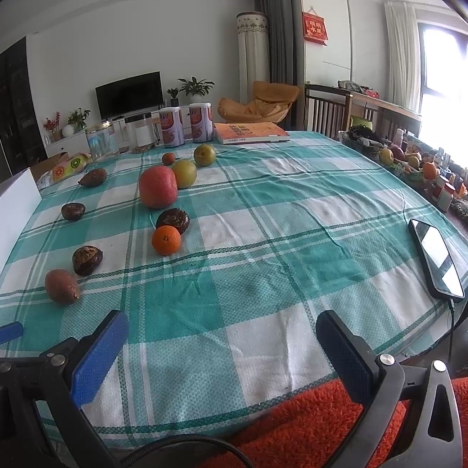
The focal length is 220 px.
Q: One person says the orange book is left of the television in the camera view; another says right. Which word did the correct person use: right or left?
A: right
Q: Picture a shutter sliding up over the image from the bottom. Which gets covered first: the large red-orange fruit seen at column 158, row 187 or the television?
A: the large red-orange fruit
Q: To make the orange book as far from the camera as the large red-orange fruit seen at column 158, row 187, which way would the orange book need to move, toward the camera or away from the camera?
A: toward the camera
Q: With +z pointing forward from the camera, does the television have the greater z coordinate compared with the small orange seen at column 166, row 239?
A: yes
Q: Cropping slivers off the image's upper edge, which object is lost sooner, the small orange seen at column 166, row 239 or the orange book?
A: the orange book
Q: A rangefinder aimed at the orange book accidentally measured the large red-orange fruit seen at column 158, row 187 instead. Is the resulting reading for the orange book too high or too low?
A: too low
